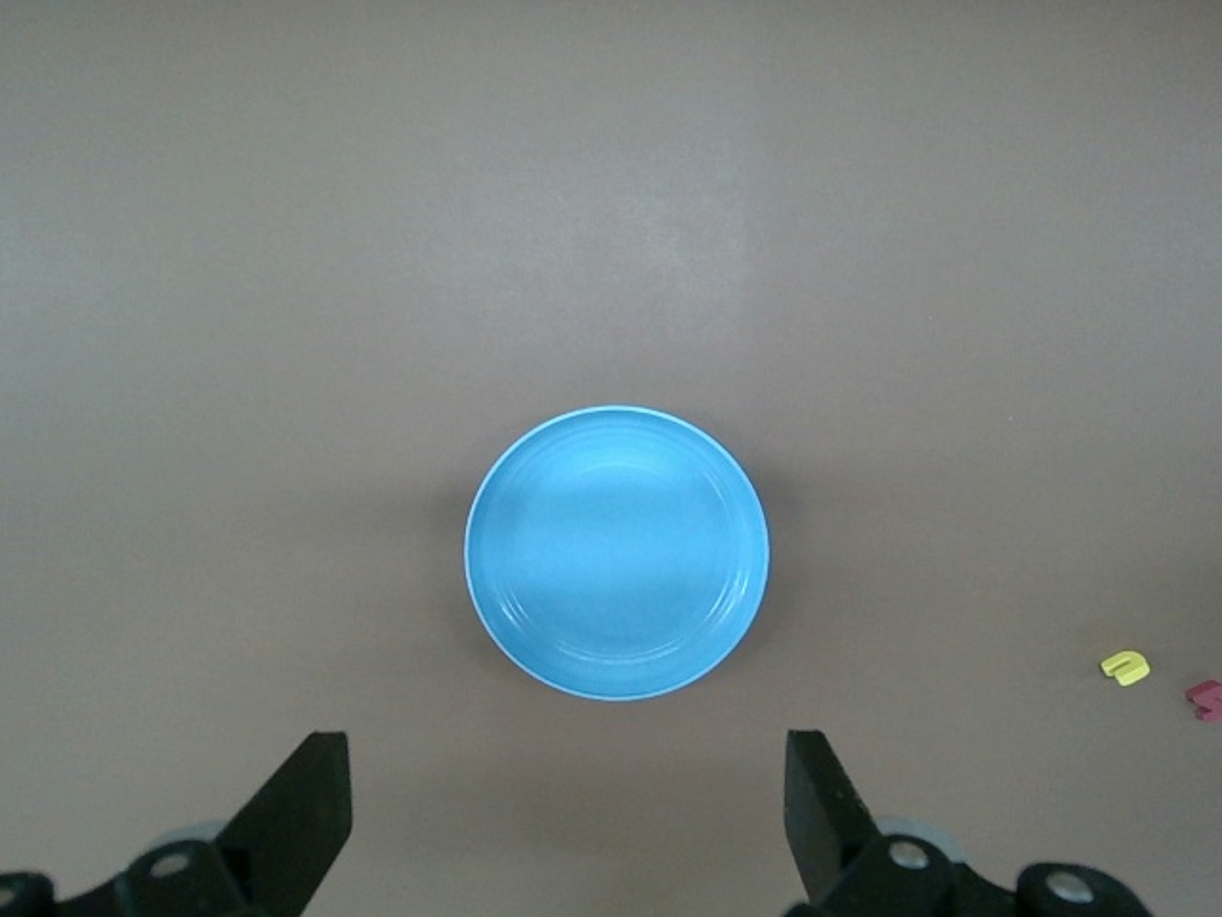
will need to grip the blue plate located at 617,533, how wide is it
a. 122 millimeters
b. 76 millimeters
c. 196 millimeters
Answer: c. 196 millimeters
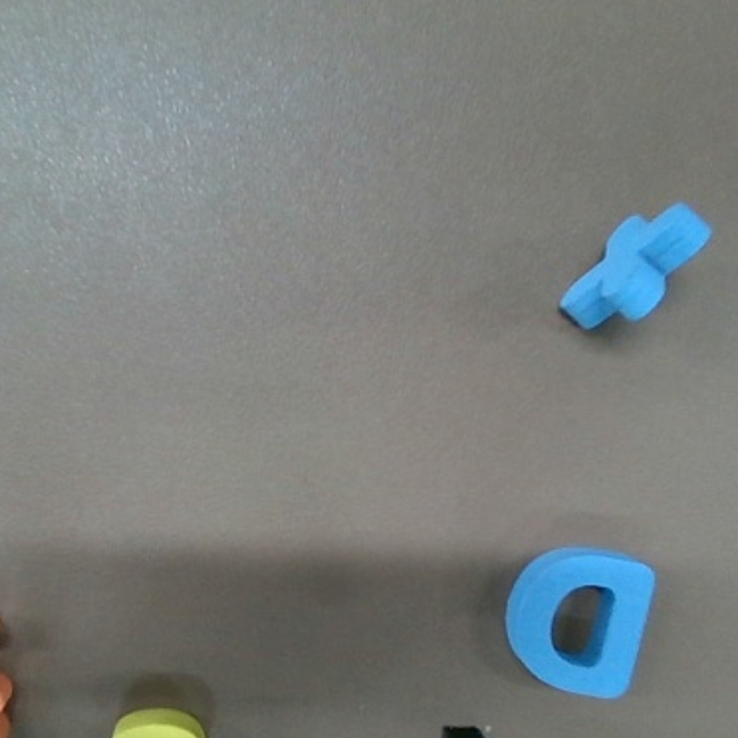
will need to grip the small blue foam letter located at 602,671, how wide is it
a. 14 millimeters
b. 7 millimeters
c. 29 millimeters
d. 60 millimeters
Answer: c. 29 millimeters
